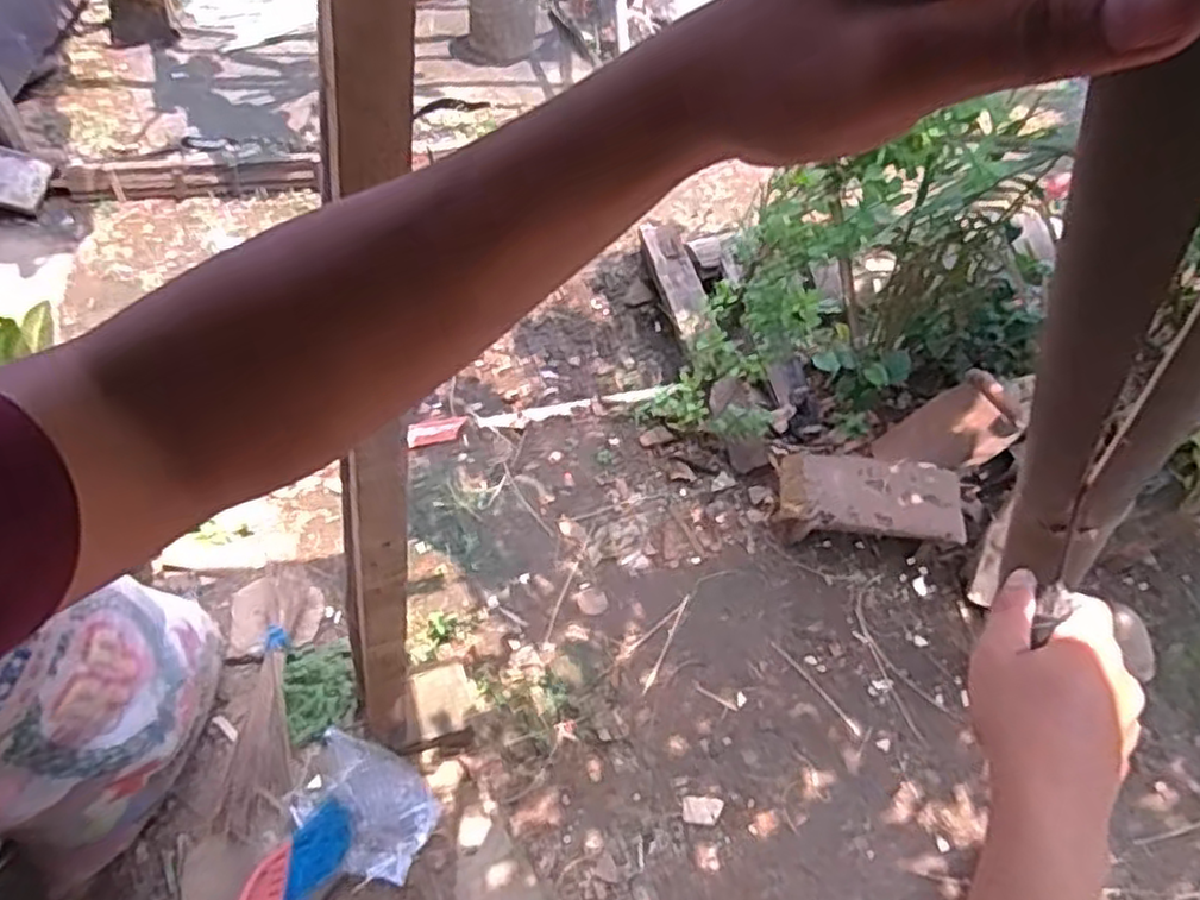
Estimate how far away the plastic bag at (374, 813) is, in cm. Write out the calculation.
Edges: (307, 758), (436, 828)
True span ~ 25.4 cm
Apparent span = sqrt((436 - 307)**2 + (828 - 758)**2) = 147 px
Focal length ~ 840 px
Depth = focal length * true span / apparent span = 840 * 25.4 / 147 = 145.1 cm
